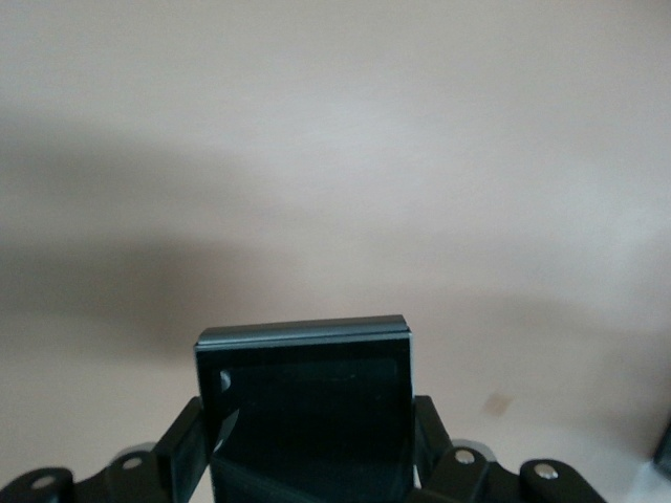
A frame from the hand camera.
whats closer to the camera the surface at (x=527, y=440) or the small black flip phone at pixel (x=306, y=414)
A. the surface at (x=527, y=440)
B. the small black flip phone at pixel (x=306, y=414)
B

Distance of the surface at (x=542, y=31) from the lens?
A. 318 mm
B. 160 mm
A

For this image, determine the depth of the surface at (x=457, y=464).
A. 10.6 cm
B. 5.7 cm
A

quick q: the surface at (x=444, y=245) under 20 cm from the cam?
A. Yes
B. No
B

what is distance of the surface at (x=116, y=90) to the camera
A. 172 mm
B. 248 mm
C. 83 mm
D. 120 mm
B

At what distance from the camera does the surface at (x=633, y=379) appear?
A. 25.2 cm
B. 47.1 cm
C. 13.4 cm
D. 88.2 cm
B

